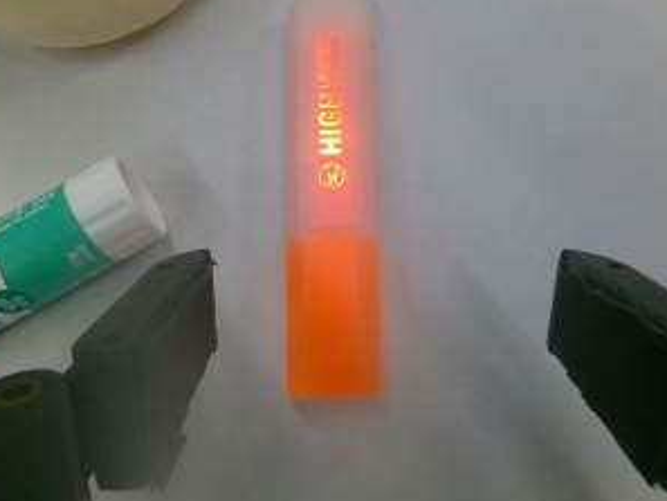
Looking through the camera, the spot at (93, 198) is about 4.8 inches away.
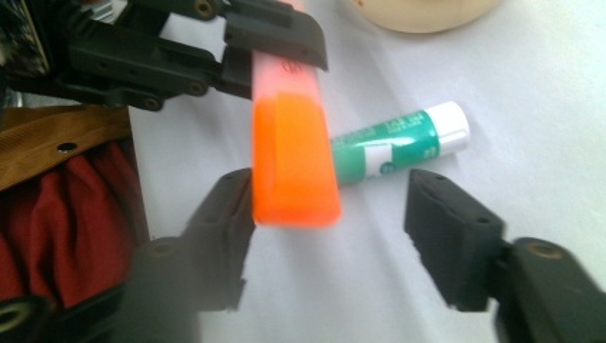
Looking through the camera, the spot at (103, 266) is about 9.0 inches away.
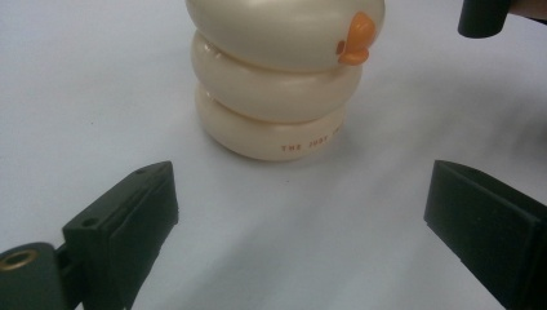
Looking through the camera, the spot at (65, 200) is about 5.8 inches away.
